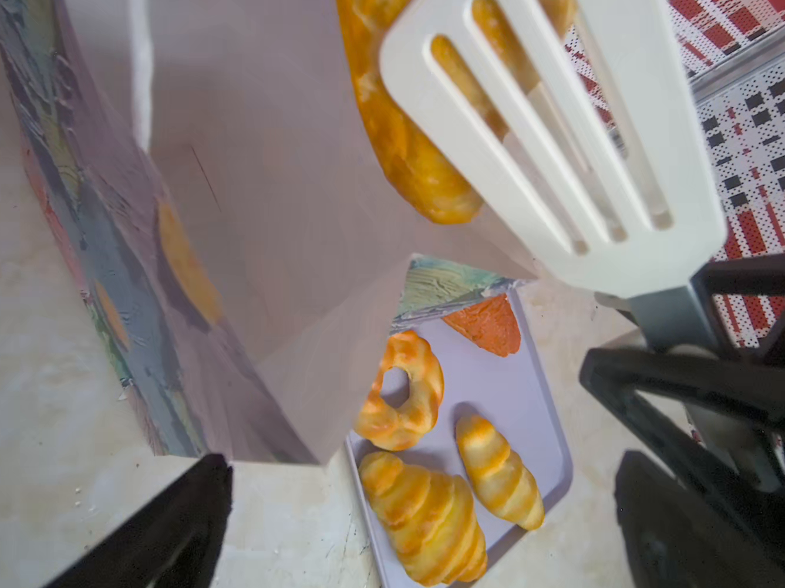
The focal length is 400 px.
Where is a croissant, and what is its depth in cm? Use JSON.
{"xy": [502, 480], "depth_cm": 39.2}
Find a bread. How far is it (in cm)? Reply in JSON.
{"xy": [393, 426], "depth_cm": 35.5}
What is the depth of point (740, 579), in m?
0.059
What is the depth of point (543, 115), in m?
0.085
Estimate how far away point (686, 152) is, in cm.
7.6
